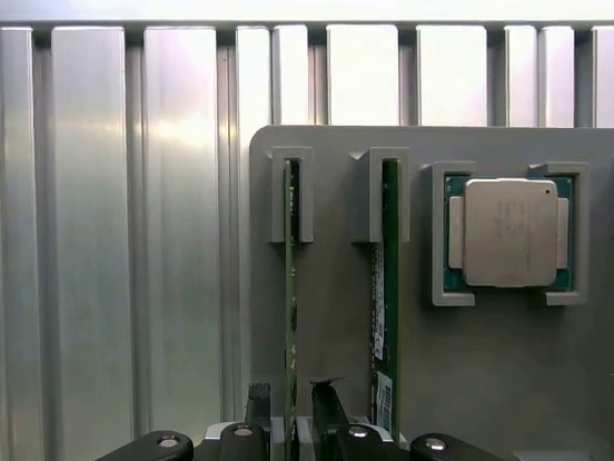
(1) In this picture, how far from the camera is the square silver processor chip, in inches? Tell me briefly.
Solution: The camera is 6.8 inches from the square silver processor chip.
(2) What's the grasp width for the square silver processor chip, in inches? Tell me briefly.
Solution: 1.5 inches, roughly.
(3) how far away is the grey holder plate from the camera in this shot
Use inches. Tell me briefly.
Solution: 7.3 inches.
